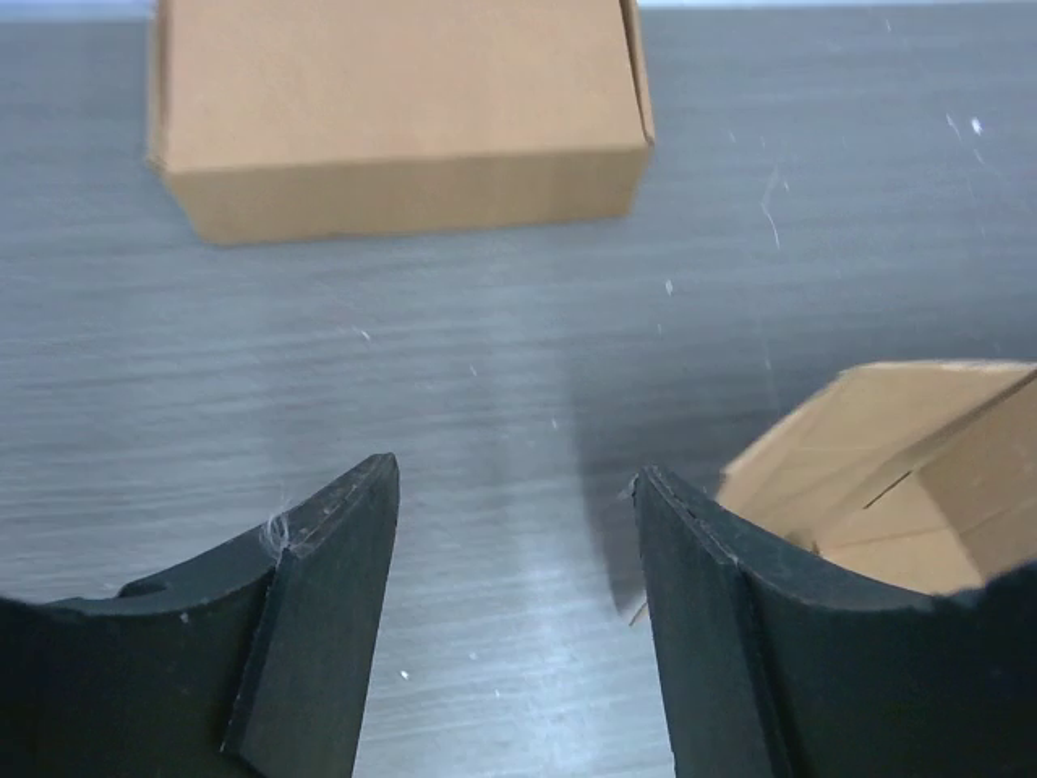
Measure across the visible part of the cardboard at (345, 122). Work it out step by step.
Real size ≈ 26.4 cm
Edges: (149, 122), (652, 122)
Size in pixels = 652 - 149 = 503 px
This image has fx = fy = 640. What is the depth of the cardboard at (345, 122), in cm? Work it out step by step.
Distance from the camera = focal length · real size / size in pixels = 640 · 26.4 / 503 = 33.6 cm
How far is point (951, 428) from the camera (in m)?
0.25
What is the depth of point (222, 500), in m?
0.34
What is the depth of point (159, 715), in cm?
5.8
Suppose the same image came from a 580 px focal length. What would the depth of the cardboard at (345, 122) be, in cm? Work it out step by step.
Distance from the camera = focal length · real size / size in pixels = 580 · 26.4 / 503 = 30.4 cm
